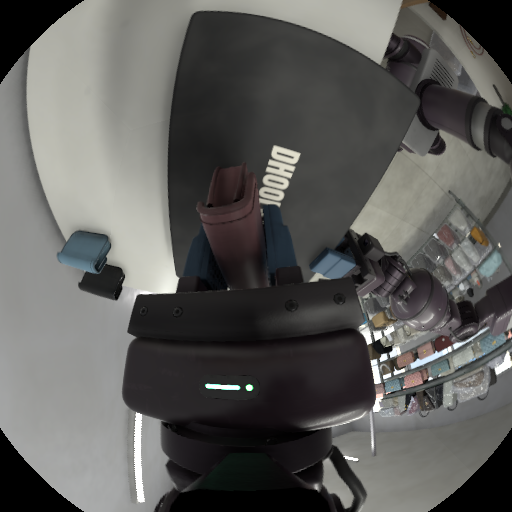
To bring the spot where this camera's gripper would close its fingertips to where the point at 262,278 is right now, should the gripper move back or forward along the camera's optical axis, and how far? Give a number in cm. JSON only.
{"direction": "back", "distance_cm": 2.1}

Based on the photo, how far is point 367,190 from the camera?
0.507 ft

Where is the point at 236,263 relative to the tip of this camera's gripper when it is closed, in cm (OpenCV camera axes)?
(-0.2, 2.3, -3.8)

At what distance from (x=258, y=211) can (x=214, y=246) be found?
31 millimetres

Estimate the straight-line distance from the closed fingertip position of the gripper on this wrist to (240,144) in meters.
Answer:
0.070

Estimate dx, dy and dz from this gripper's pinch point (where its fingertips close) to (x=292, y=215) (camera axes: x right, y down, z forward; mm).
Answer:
(45, -22, 53)

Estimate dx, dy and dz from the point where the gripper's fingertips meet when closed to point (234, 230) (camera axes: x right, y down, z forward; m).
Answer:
(-0.001, 0.008, -0.053)

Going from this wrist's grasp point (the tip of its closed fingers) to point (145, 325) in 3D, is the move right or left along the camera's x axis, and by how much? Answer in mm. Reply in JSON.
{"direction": "left", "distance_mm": 37}

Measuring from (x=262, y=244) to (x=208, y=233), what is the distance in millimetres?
34

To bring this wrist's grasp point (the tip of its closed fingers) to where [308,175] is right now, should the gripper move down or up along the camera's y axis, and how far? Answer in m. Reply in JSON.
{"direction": "up", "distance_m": 0.052}

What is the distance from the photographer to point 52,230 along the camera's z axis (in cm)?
20.4

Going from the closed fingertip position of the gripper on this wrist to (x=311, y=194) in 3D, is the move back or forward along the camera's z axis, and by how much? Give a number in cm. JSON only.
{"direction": "forward", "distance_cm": 3.4}

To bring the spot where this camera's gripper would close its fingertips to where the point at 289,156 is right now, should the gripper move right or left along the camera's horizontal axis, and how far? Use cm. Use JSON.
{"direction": "right", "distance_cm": 3.5}

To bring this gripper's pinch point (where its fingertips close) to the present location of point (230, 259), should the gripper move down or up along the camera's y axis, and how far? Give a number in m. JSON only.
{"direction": "down", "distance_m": 0.021}

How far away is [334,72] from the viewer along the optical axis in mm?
79

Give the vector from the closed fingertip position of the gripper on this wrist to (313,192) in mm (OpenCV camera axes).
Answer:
(62, -41, 32)

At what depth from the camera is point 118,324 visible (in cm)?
53.1

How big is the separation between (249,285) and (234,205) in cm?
5.3

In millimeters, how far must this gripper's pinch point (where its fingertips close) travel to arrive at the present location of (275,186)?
58

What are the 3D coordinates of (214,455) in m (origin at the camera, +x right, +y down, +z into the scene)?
(-0.011, 0.051, 0.027)
